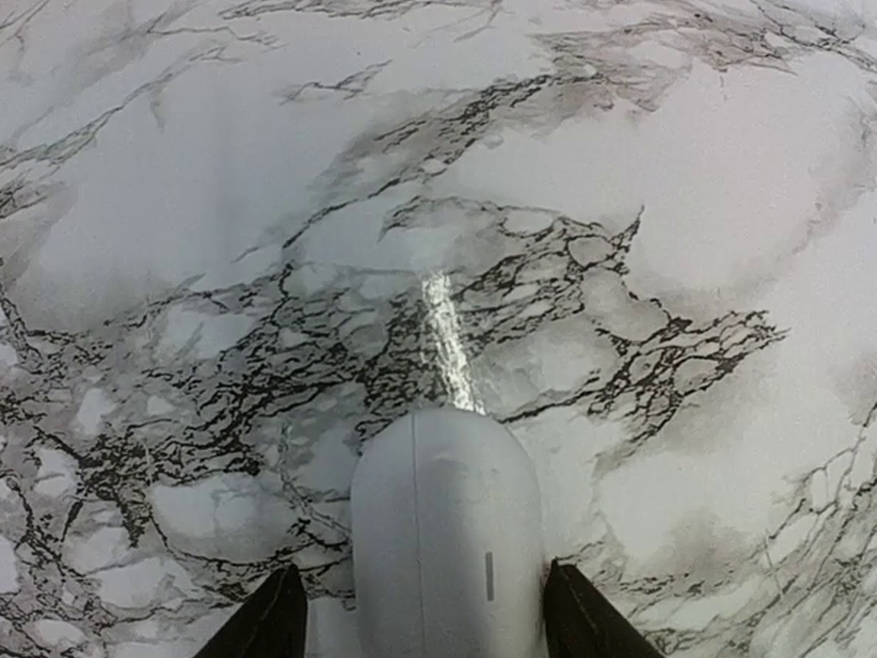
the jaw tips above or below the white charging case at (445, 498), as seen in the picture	below
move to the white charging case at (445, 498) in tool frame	4mm to the right, 23mm up, 5mm forward
